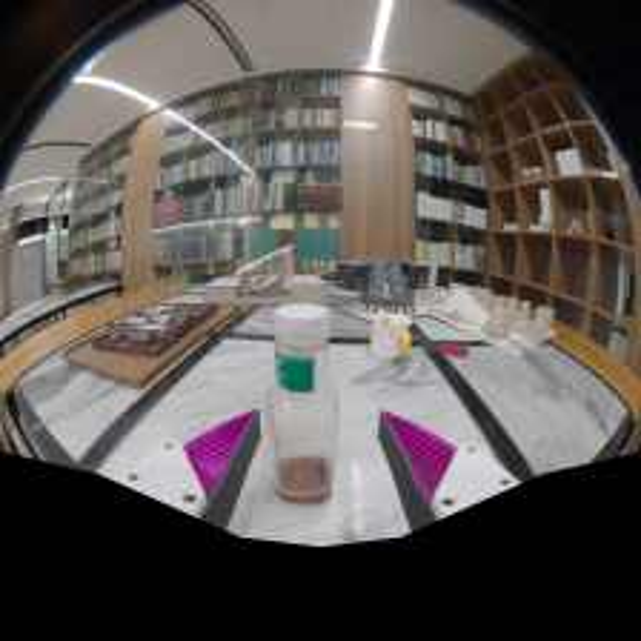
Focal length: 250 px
(1) What's the range from the camera to the point at column 522, row 299?
A: 0.5 m B: 1.2 m C: 1.9 m D: 0.7 m
Solution: C
(2) How far from the camera would you say the point at column 141, row 341 is?
A: 1.1 m B: 0.7 m C: 0.5 m D: 1.6 m
Solution: C
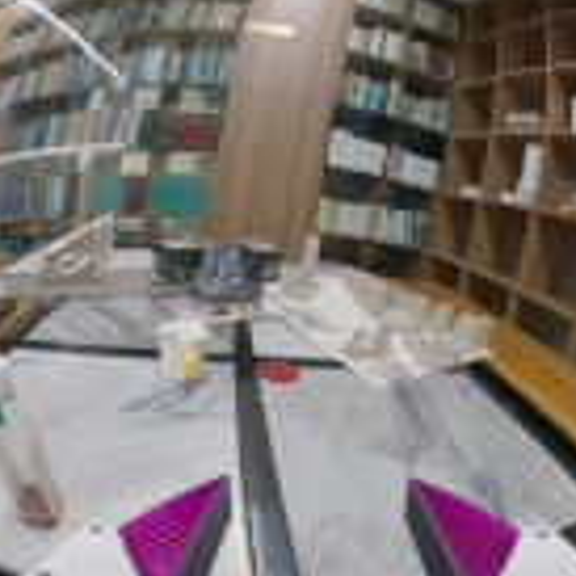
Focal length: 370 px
(3) What's the range from the camera to the point at column 321, row 90?
A: 1.1 m B: 2.4 m
Solution: B
(4) How far from the camera would you say the point at column 447, row 447 is?
A: 0.6 m B: 0.3 m
Solution: A
